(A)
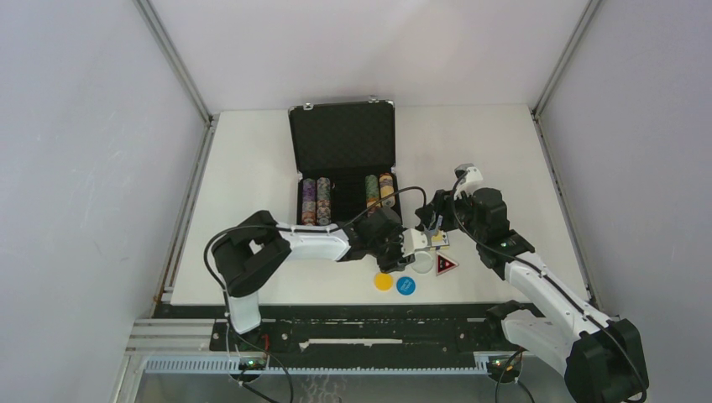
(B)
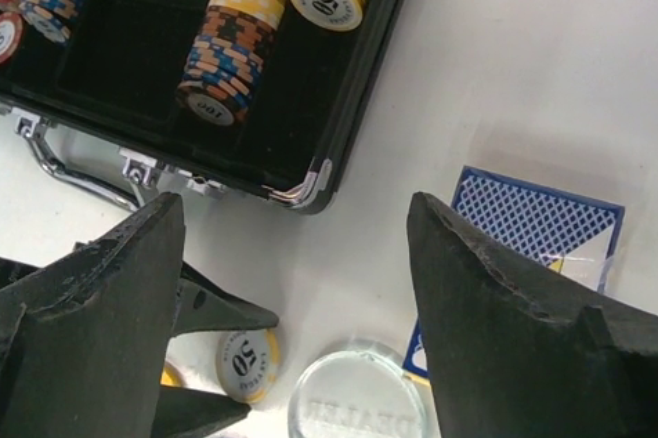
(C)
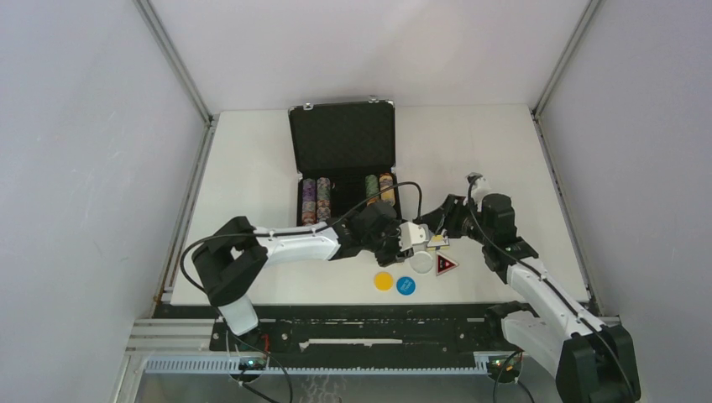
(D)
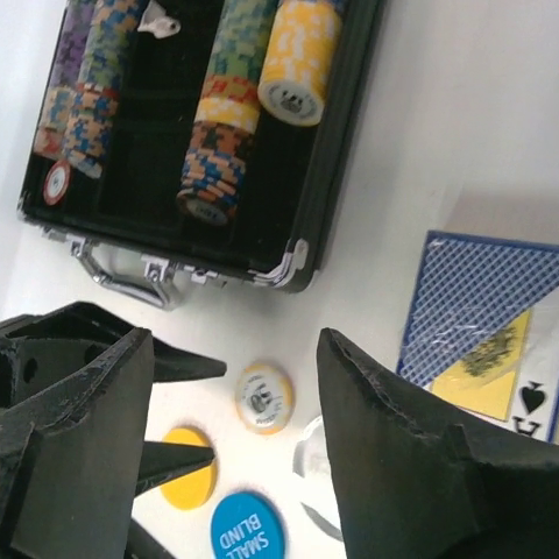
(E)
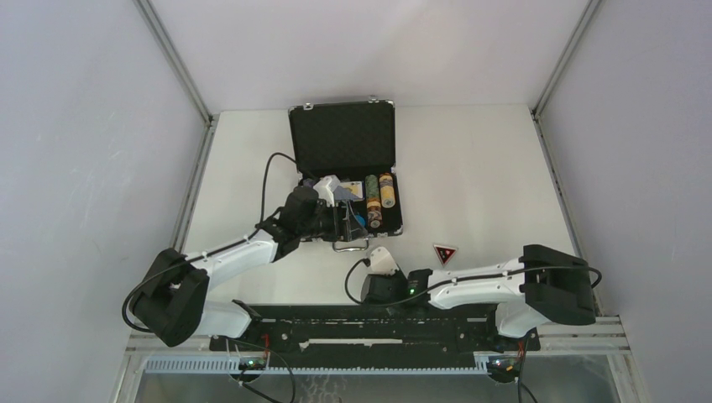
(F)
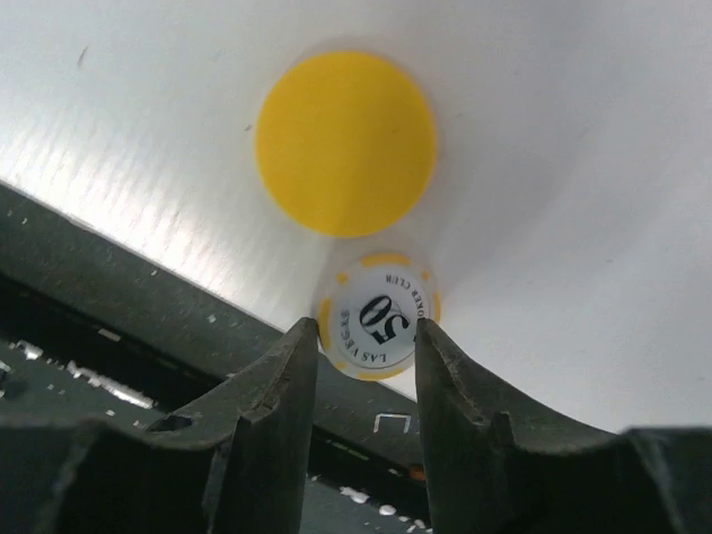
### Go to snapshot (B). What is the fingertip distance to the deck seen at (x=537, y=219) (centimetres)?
Roughly 13.3 centimeters

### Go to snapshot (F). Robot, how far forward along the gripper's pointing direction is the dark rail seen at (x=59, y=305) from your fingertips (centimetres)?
Roughly 1.1 centimeters

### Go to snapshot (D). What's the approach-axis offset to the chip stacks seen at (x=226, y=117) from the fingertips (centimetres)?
Roughly 16.8 centimeters

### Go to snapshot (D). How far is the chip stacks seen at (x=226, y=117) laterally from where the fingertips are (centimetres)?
Left 0.6 centimeters

